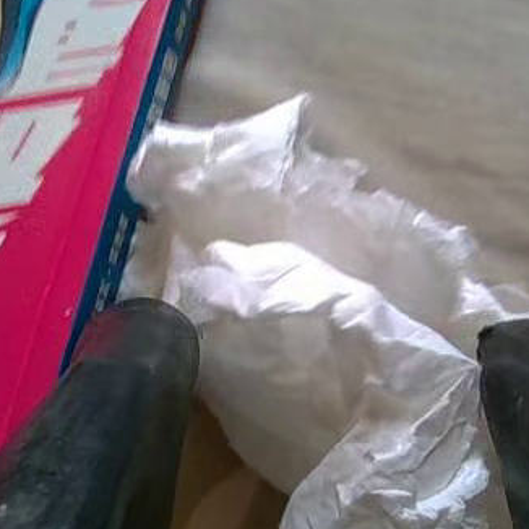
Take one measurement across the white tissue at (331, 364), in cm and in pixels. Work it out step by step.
Physical span ≈ 5.6 cm
Endpoints: (225, 434), (475, 271)
Span in the image = √((475 - 225)² + (434 - 271)²) = 298 px
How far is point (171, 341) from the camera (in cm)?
9.2
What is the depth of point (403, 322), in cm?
9.9
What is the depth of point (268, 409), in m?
0.103
